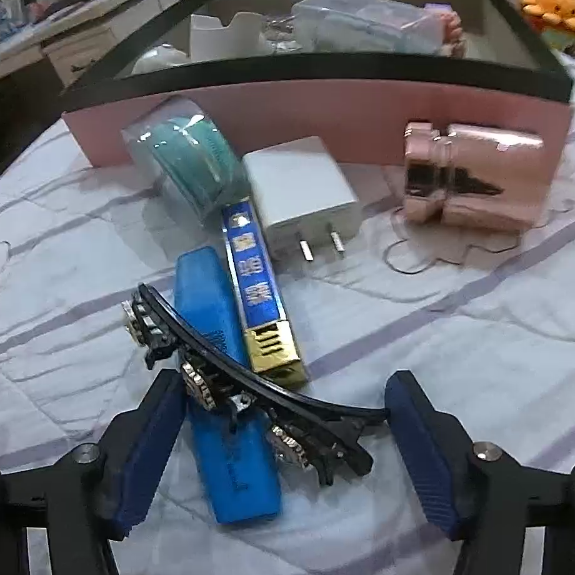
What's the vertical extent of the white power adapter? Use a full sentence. The white power adapter rises 1.8 cm from the work surface.
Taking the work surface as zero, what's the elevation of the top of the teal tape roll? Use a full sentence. Measured up from the work surface, the highest point of the teal tape roll is at 4.5 cm.
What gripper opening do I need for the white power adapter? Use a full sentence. To grasp the white power adapter, the gripper must open about 3.8 cm.
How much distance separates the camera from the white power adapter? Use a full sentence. Measured from the camera, the white power adapter is 14.9 cm away.
